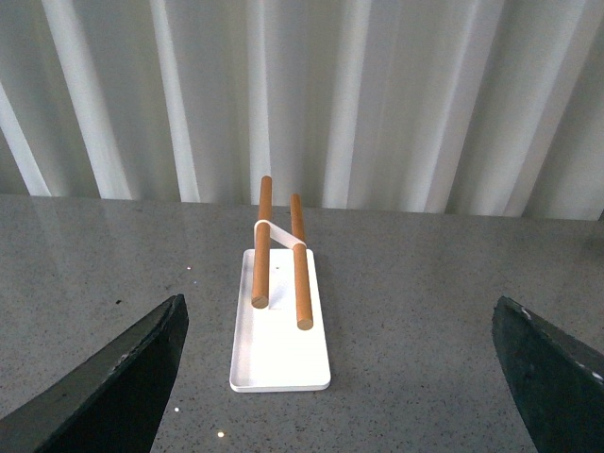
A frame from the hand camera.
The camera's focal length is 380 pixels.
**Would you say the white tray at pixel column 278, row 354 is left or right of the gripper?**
left

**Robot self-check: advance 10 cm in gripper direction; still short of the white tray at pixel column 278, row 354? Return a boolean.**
True

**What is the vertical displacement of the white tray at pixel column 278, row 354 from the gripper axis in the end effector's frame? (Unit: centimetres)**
down by 26.0

